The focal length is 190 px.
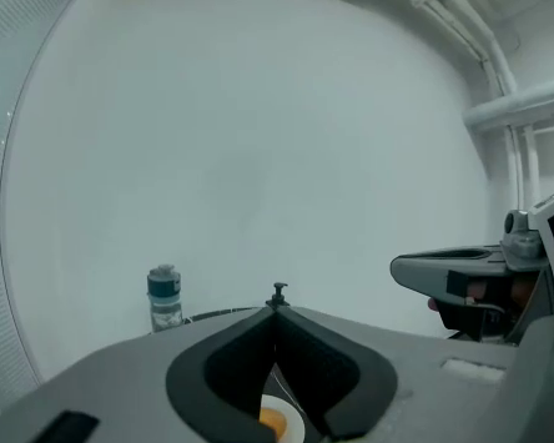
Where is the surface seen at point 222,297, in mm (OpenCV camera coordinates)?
(-228, 324, 755)

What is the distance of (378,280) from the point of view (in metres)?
0.92

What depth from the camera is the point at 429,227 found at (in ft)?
3.32

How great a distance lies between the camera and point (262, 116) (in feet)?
2.46

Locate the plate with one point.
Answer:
(288, 437)

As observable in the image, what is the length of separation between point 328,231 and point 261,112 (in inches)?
24.27

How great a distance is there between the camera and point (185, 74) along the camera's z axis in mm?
648

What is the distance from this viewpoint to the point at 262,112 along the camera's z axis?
74.8 centimetres

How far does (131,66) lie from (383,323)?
1.88 m

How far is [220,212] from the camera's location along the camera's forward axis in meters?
0.74

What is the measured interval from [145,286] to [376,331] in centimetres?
88.0

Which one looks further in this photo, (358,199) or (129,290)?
(358,199)

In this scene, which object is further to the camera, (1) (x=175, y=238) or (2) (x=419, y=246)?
(2) (x=419, y=246)

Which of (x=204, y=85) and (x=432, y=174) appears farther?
(x=432, y=174)

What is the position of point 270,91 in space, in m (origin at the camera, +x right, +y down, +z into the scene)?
(-0.031, -0.591, 0.745)

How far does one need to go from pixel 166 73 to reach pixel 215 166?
0.51 meters

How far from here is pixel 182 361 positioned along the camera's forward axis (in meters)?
0.05

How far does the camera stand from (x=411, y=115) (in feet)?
3.08
